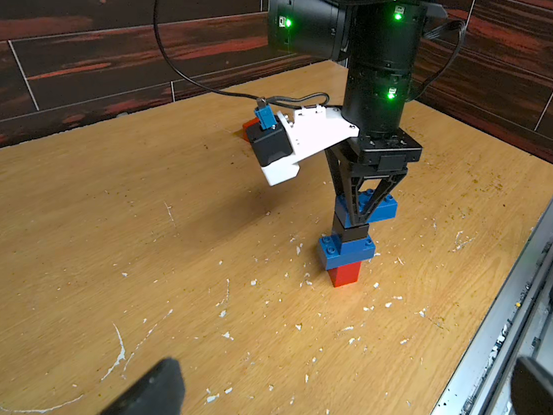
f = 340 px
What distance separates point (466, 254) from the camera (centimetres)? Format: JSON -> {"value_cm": 46}
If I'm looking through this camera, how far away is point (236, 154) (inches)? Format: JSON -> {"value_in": 24}
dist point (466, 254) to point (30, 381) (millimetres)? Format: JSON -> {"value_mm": 510}
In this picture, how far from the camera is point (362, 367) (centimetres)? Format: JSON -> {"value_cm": 35}
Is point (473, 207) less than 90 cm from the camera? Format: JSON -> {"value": true}
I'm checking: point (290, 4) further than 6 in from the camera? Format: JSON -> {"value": true}
